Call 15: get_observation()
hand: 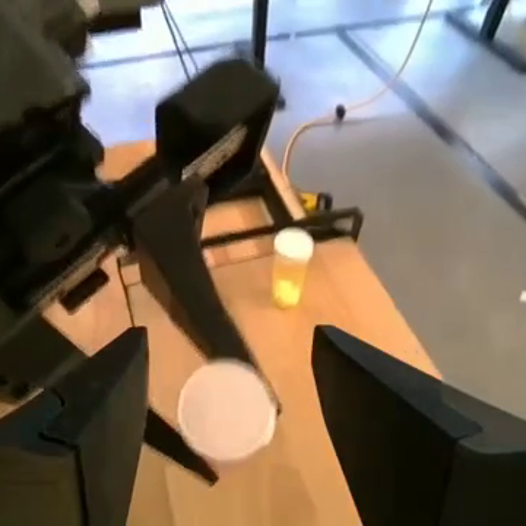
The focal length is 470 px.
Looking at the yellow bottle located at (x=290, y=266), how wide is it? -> ~24 mm.
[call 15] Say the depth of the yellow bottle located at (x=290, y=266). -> ~334 mm.
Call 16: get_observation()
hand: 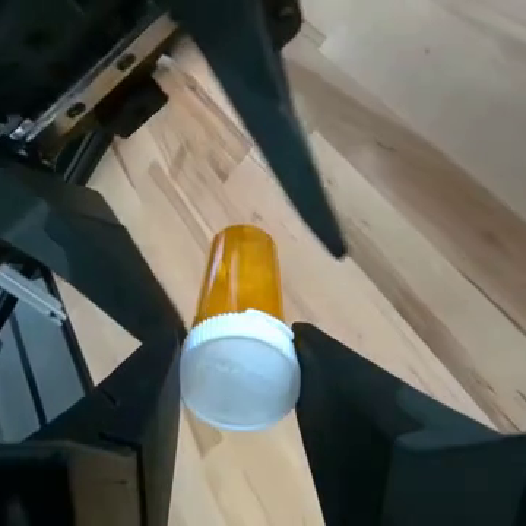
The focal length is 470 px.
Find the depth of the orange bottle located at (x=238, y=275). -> ~117 mm.
